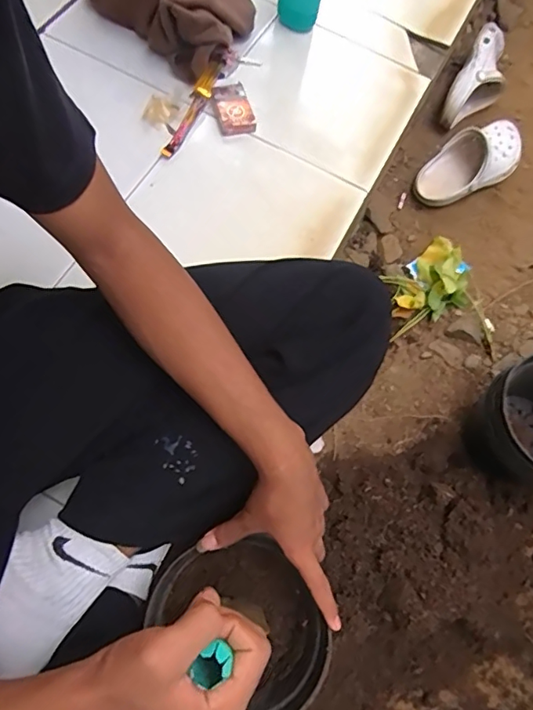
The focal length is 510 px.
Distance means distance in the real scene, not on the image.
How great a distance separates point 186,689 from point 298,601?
26.7cm

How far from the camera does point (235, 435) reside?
450 mm

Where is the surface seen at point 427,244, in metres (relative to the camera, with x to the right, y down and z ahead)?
(0.310, -0.212, 0.983)

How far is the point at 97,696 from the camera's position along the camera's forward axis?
0.300 metres

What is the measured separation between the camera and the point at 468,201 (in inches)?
40.52

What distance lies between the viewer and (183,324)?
17.14 inches

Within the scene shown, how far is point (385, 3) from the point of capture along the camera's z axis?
1.001 m

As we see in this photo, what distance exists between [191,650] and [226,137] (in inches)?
28.29

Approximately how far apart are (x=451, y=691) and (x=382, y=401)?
0.419 metres

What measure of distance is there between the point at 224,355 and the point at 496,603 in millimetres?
568

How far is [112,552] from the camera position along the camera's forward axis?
46.5 cm

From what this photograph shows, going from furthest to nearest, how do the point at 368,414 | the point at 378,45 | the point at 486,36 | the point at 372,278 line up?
the point at 486,36
the point at 378,45
the point at 368,414
the point at 372,278

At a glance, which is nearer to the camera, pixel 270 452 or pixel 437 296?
pixel 270 452

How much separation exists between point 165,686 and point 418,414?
0.660m

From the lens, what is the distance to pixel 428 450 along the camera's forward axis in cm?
80.2

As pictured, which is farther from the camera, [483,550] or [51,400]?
[483,550]

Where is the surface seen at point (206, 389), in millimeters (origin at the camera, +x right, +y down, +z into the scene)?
(-52, 30, 445)

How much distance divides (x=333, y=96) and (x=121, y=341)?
0.634 m

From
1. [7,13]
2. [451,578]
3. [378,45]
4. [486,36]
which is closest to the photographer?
[7,13]

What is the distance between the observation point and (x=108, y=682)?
30.0cm

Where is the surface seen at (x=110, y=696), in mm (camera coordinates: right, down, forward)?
(-91, 200, 299)

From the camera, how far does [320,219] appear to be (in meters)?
0.771

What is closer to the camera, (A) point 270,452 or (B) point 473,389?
(A) point 270,452
